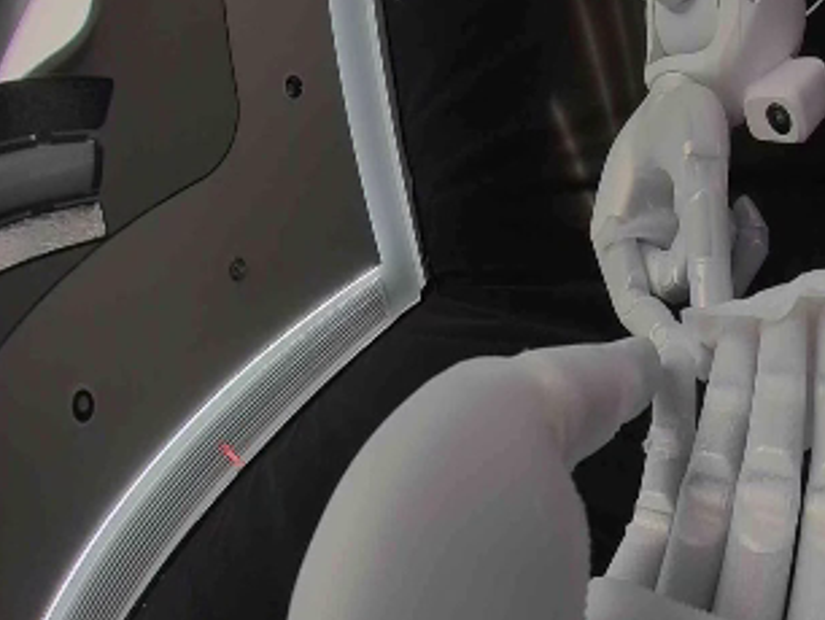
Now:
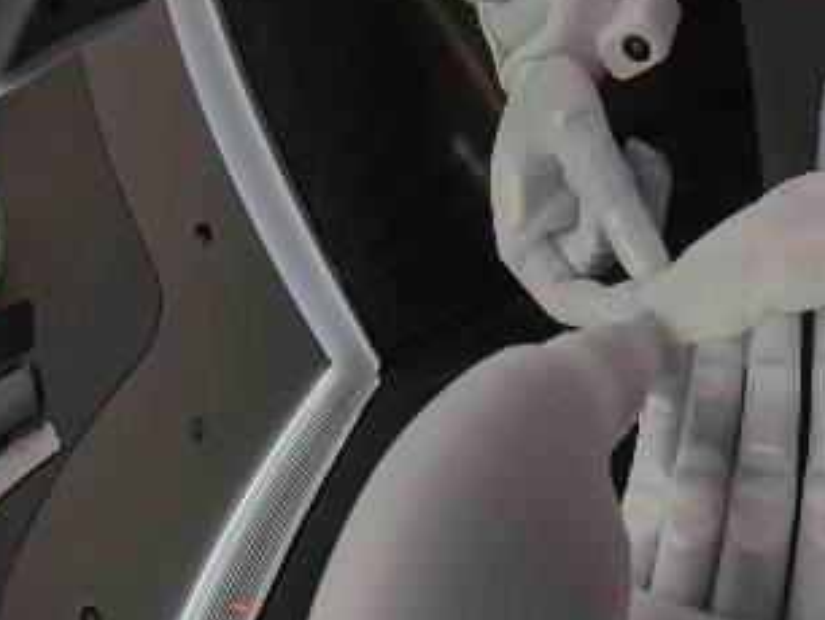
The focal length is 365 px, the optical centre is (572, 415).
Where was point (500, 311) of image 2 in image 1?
[556, 284]
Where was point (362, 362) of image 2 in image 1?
[409, 273]
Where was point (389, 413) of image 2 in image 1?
[423, 333]
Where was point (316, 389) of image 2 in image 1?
[359, 280]
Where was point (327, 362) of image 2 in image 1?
[377, 259]
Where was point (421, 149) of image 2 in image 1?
[523, 99]
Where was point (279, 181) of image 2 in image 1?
[378, 70]
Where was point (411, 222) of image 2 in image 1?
[494, 163]
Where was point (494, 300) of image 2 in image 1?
[553, 272]
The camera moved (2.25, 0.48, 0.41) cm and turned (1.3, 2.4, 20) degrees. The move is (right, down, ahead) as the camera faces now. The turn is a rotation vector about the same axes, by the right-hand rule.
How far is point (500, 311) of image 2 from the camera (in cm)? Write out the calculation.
Same point in image 1: (556, 284)
Lens distortion: too large to triangulate
Depth ≈ 132.5 cm
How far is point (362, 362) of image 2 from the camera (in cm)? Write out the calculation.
Same point in image 1: (409, 273)
Lens distortion: too large to triangulate
Depth ≈ 148.5 cm
